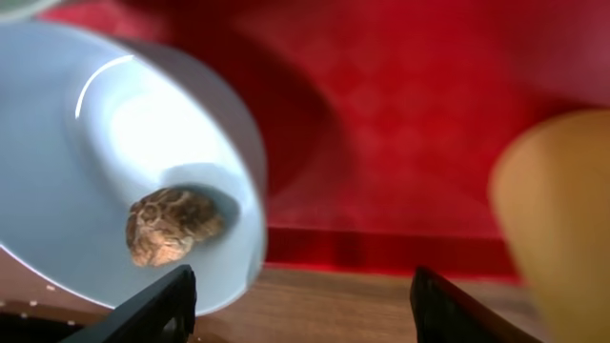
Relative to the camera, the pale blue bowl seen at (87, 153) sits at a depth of 0.13 m.
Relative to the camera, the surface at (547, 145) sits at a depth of 0.11 m.
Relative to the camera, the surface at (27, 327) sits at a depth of 0.24 m.
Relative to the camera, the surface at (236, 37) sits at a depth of 0.11 m.
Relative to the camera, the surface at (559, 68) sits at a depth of 0.10 m.
